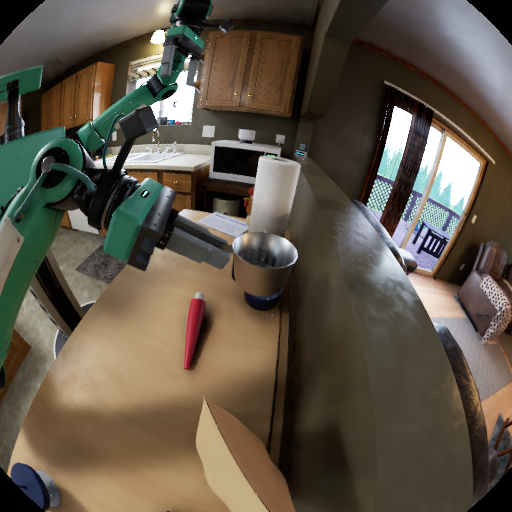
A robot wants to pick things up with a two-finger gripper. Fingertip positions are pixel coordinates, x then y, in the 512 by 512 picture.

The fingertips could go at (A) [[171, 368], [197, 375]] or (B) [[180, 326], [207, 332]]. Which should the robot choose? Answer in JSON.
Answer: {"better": "B", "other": "slips"}

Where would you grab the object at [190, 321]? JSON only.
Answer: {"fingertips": [[181, 328], [206, 332]]}

